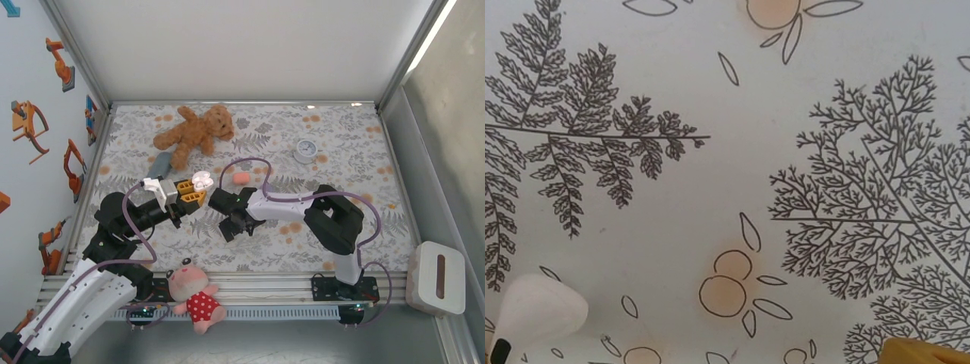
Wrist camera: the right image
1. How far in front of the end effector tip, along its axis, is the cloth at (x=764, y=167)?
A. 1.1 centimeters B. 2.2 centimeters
A.
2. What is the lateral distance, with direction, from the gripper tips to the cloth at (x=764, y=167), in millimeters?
Right by 17 millimeters.
